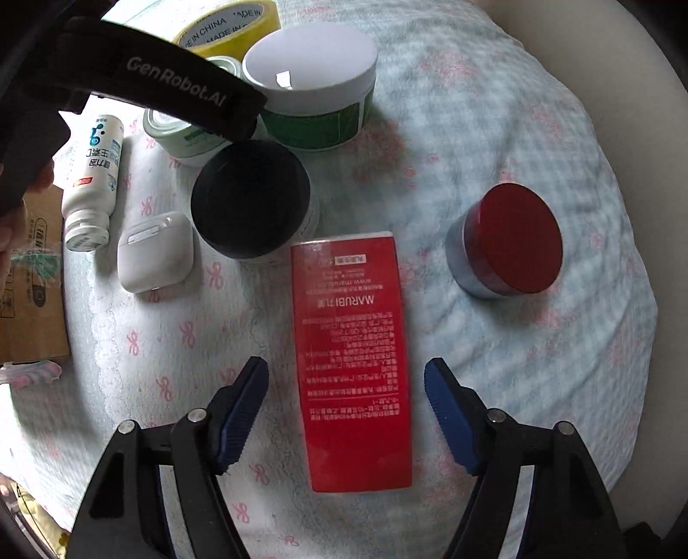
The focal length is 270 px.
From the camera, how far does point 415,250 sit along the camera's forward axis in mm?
134

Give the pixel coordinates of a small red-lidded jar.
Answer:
(511,241)

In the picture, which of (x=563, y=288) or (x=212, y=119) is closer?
(x=212, y=119)

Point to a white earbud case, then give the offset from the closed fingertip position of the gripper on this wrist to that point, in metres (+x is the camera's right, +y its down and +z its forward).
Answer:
[154, 250], offset (-0.109, -0.061, -0.009)

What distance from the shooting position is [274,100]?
9.4cm

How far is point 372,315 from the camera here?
0.094 m

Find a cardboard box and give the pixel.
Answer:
(29,279)

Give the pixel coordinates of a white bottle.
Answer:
(92, 173)

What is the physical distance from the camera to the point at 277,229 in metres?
0.097

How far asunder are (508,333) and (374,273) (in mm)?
93

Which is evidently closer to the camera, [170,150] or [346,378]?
[346,378]

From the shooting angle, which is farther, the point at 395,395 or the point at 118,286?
the point at 118,286

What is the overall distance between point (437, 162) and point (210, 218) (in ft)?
0.418

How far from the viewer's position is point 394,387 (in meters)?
0.090

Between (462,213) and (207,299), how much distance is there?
153 mm

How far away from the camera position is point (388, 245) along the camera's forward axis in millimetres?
97

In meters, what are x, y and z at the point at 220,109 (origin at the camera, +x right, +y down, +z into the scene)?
(-0.044, -0.065, 0.069)

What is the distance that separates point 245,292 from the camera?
0.135 metres

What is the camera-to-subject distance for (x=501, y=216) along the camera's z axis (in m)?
0.098

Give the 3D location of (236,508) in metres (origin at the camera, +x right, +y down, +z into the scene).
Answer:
(-0.071, 0.140, 0.118)

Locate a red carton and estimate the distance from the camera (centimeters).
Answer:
[350, 344], 9.3 centimeters

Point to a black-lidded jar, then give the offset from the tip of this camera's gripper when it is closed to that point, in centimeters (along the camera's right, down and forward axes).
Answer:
[250,197], offset (-3.8, -7.4, -3.5)

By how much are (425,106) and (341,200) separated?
9.3 centimetres
